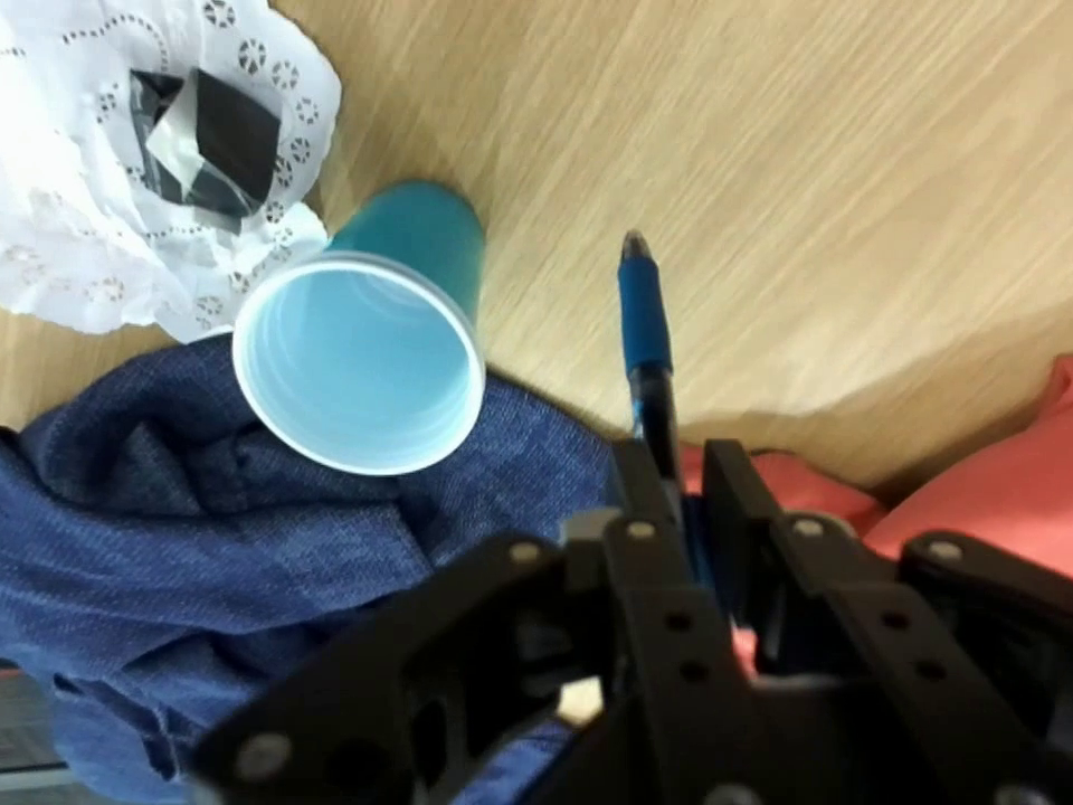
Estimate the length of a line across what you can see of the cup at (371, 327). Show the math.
True span ≈ 9.2 cm
Edge pixels: (235, 329), (473, 327)
Span in the image = √((473 - 235)² + (329 - 327)²) = 238 px
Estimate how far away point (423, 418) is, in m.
0.346
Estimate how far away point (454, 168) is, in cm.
39.2
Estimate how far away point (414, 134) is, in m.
0.384
